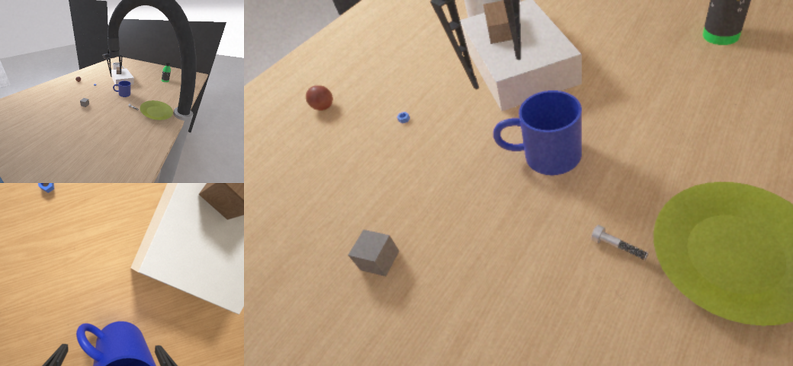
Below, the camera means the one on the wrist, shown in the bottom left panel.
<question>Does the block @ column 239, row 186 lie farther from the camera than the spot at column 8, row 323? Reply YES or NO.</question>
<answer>NO.</answer>
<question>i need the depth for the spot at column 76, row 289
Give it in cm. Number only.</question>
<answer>21</answer>
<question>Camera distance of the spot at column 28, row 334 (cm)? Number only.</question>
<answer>21</answer>
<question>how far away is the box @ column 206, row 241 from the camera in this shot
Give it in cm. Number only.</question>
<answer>16</answer>
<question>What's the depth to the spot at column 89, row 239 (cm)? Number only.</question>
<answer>20</answer>
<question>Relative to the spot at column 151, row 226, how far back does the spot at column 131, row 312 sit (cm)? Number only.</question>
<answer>4</answer>
